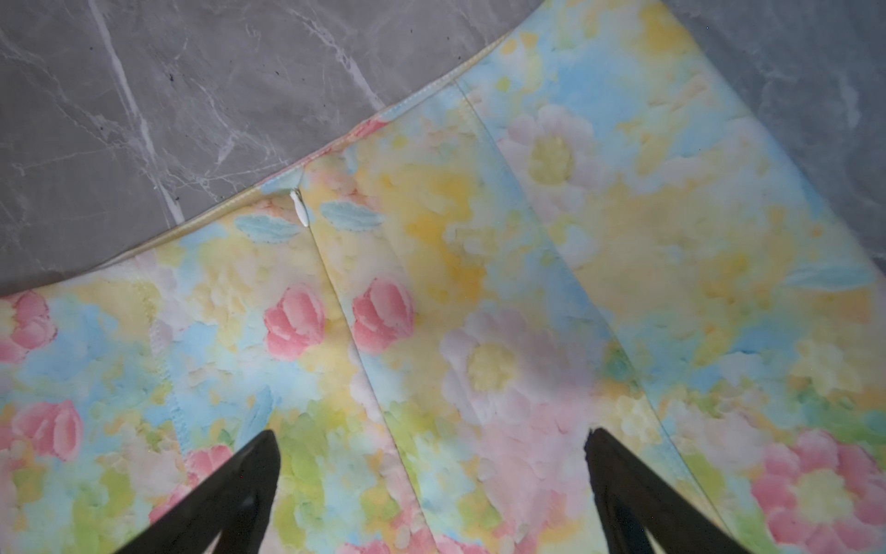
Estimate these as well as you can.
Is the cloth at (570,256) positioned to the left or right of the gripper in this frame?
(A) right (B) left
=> A
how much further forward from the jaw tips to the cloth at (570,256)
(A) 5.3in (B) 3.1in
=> B
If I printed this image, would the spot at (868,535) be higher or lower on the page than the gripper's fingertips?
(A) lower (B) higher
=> A
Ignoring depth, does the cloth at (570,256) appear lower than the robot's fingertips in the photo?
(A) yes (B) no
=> B
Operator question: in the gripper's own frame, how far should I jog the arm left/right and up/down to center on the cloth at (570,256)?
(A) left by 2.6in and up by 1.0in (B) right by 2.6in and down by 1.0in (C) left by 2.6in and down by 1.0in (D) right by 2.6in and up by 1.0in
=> D
